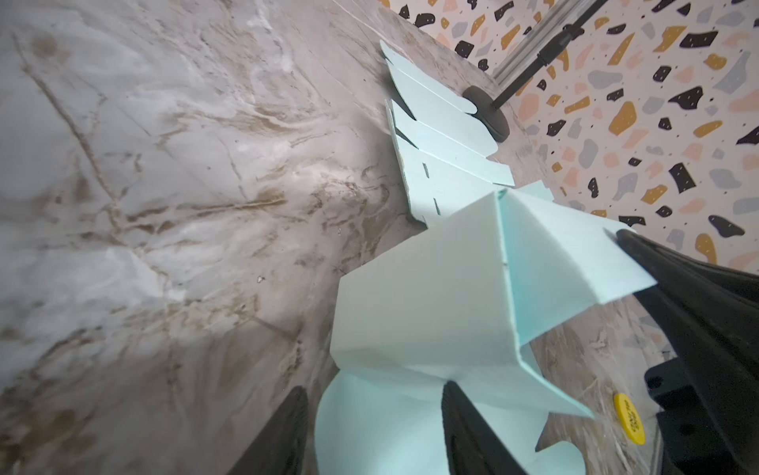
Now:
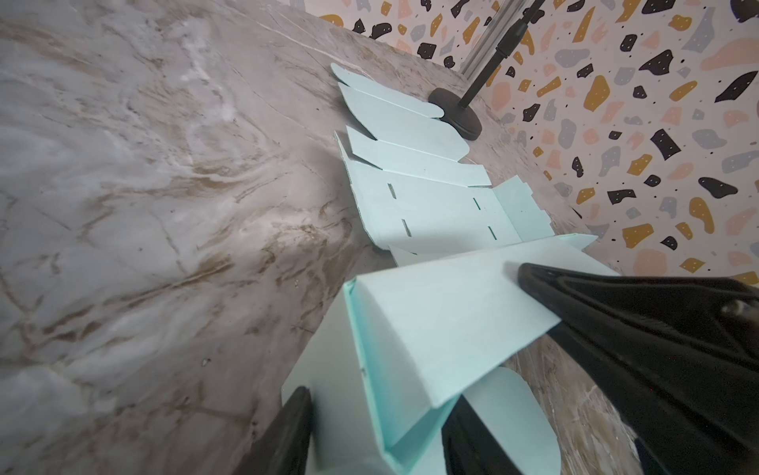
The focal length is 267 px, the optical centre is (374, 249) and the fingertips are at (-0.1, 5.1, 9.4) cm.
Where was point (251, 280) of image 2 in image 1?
[301, 219]
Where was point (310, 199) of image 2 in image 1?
[354, 160]
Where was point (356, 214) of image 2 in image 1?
[396, 182]
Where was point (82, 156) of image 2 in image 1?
[161, 73]
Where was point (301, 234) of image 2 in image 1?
[345, 189]
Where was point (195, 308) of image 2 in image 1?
[253, 231]
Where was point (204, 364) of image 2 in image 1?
[259, 281]
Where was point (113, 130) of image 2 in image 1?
[188, 55]
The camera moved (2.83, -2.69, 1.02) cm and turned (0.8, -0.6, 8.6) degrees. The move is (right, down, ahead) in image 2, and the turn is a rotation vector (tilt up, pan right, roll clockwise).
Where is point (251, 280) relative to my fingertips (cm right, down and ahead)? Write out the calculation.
In image 1: (301, 219)
Lens distortion: small
Without the rotation = (301, 219) rotated by (-0.8, 0.6, -8.6) degrees = (301, 234)
Disparity in x = 301 − 251 = 50 px
Pixels from centre = 301 − 374 = -73 px
Depth = (focal length × move right − pixels from centre × move ahead) / disparity = (267 × 2.83 − (-73) × 1.02) / 50 = (755.61 − (-74.46)) / 50 = 830.07 / 50 = 16.6 cm
Right of the camera = (x − centre x) × depth / focal length = (251 − 374) × 16.6 / 267 = -7.6 cm
Down from the camera = (y − centre y) × depth / focal length = (280 − 249) × 16.6 / 267 = 1.9 cm
From the fingertips = (right, down, depth) − fingertips = (-7.6, 1.9, 16.6) − (-0.1, 5.1, 9.4) = (-7.5, -3.2, 7.2) cm
Between the fingers? no
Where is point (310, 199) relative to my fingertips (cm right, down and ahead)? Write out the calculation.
In image 1: (354, 160)
Lens distortion: small
Without the rotation = (354, 160) rotated by (-0.8, 0.6, -8.6) degrees = (344, 168)
Disparity in x = 344 − 310 = 34 px
Pixels from centre = 344 − 374 = -30 px
Depth = (focal length × move right − pixels from centre × move ahead) / disparity = (267 × 2.83 − (-30) × 1.02) / 34 = (755.61 − (-30.6)) / 34 = 786.21 / 34 = 23.1 cm
Right of the camera ≈ -5.5 cm
Down from the camera ≈ -4.0 cm
From the fingertips = (right, down, depth) − fingertips = (-5.5, -4.0, 23.1) − (-0.1, 5.1, 9.4) = (-5.4, -9.1, 13.7) cm
Between the fingers? no
